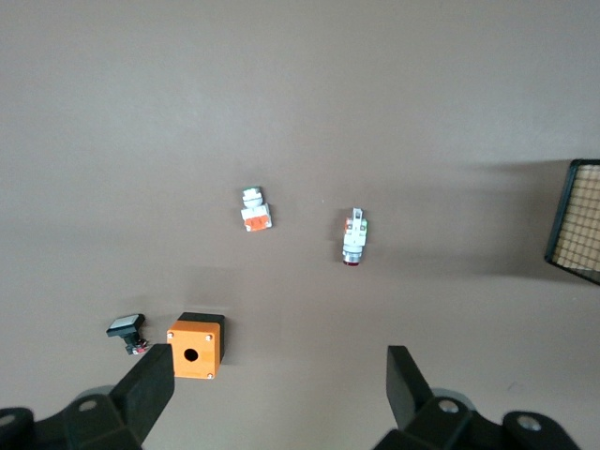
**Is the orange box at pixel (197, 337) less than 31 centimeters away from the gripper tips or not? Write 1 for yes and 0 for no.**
0

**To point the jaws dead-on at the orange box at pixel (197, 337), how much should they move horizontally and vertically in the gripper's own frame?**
left 14.7 centimeters; down 13.1 centimeters

